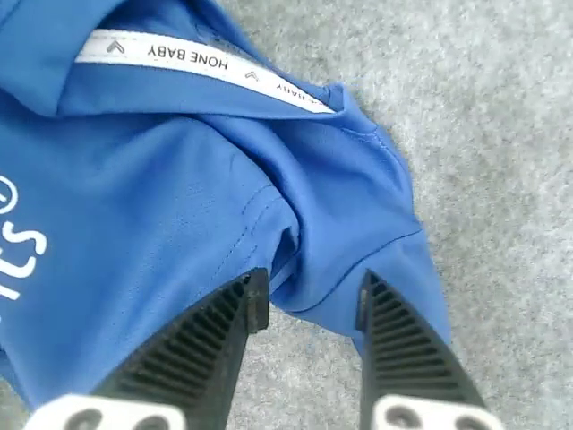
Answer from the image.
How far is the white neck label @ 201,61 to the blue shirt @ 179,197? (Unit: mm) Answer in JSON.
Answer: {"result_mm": 45}
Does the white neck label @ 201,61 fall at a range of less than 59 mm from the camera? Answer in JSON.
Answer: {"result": false}
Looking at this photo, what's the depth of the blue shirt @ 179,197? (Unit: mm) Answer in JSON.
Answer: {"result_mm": 136}
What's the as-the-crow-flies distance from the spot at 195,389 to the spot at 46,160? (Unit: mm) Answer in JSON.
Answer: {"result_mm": 84}
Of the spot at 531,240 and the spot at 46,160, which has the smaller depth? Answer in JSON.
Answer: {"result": "spot at 46,160"}
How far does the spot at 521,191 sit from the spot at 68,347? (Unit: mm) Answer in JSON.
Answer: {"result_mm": 194}
